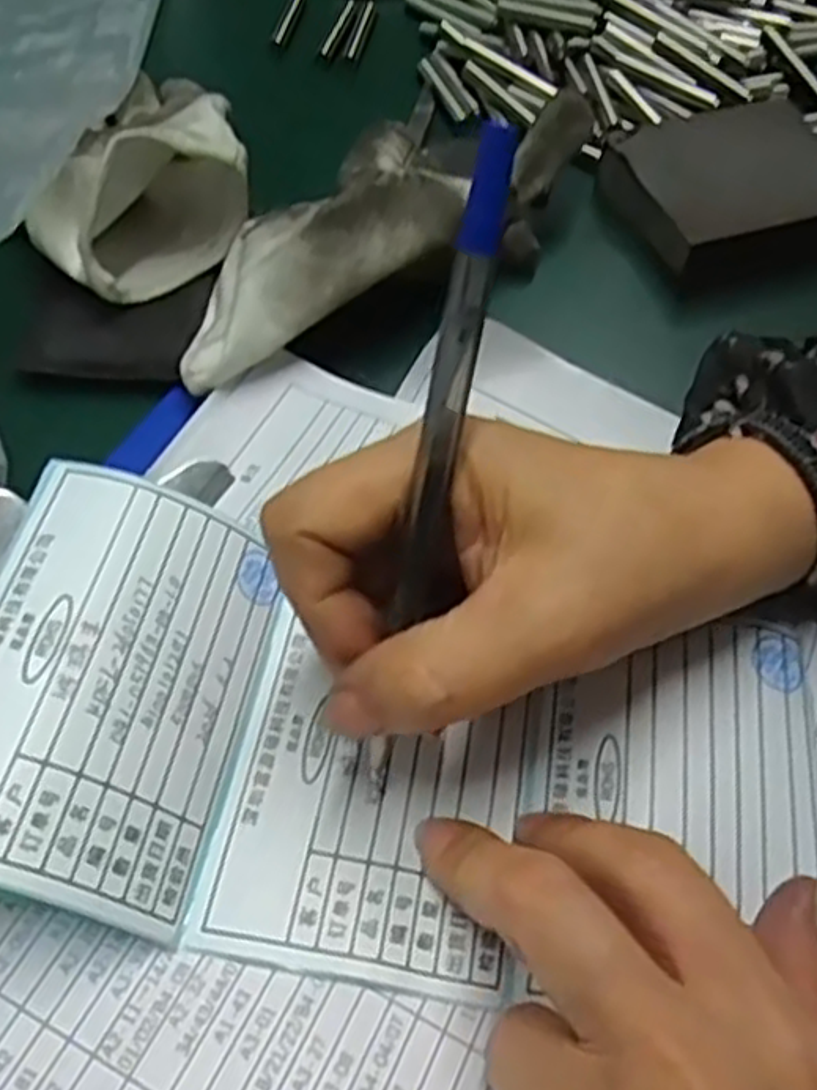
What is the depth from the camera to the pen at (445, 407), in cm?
20.4
